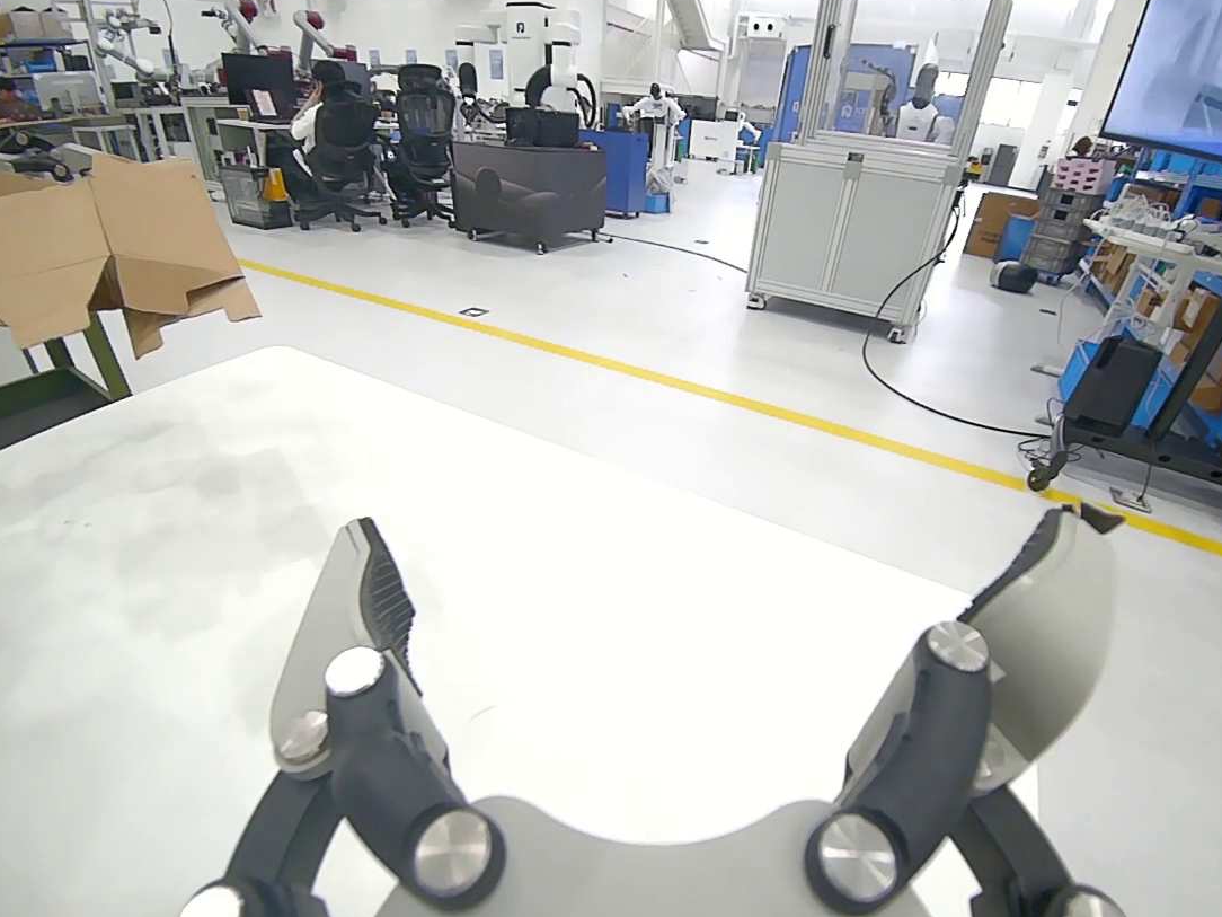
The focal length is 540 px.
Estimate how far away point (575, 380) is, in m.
2.149
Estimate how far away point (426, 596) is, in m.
0.435
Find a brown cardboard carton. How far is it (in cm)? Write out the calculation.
Location: (990, 219)
Endpoints: (991, 257), (1012, 194)
Span in the image = sqrt((1012 - 991)^2 + (257 - 194)^2) = 66 px
True span: about 59.1 cm
Depth = focal length * true span / span in the image = 540 * 59.1 / 66 = 483.5 cm
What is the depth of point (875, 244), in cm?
285.2
